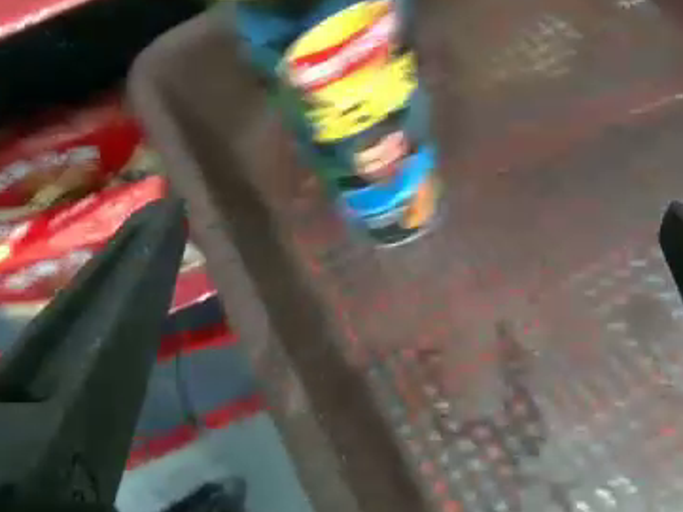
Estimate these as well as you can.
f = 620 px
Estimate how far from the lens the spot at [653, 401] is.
about 324 mm

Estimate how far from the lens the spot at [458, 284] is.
about 375 mm

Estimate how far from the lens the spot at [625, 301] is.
about 347 mm

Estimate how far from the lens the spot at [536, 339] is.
about 352 mm

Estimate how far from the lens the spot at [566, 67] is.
about 415 mm

